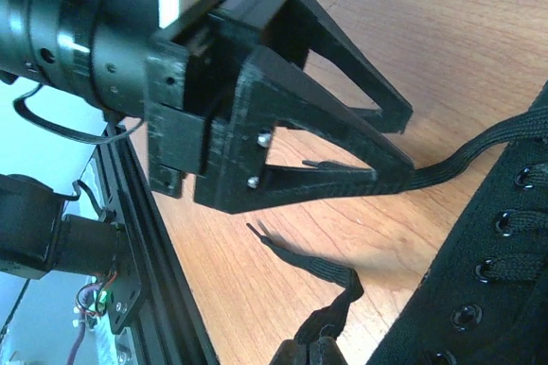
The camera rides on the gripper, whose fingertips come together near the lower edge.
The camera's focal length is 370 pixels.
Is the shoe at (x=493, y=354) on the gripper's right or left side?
right
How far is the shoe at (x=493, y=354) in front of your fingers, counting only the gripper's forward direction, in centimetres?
0.6
